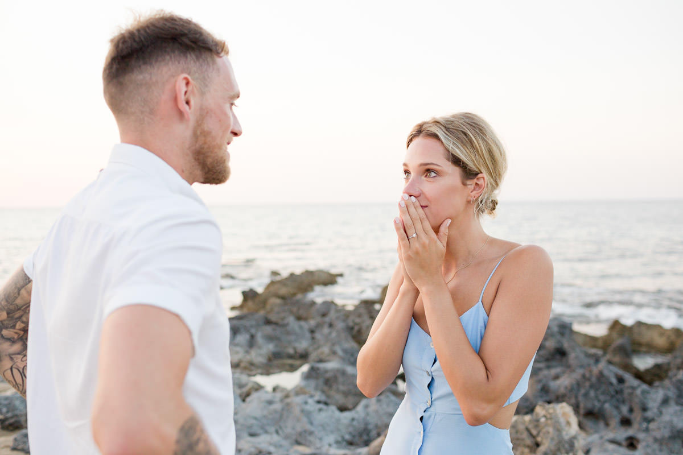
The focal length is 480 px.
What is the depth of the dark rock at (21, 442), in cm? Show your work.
Edges: (25, 428), (25, 453)
Real size ≈ 26.0 cm
Size in pixels = 453 - 428 = 25 px
Depth = focal length * real size / size in pixels = 480 * 26.0 / 25 = 499.2 cm
